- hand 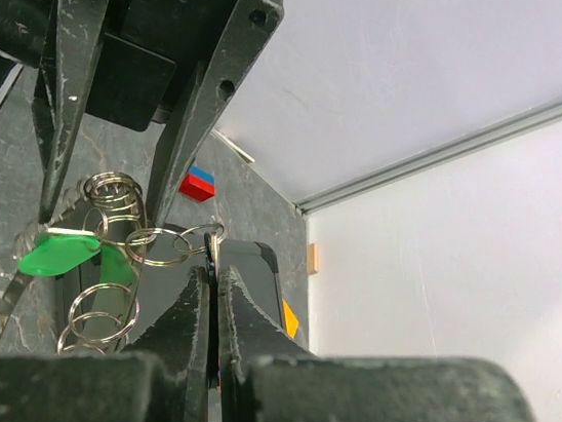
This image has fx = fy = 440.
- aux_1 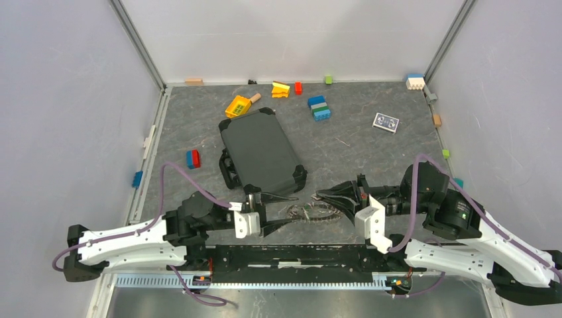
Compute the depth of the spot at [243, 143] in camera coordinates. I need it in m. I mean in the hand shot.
1.008 metres
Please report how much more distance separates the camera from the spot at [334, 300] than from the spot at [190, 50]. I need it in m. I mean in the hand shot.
0.774 metres
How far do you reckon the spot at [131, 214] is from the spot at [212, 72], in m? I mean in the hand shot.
0.072 metres
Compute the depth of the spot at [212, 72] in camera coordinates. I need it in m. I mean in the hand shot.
0.195 metres
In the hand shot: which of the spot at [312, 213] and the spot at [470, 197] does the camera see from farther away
the spot at [312, 213]
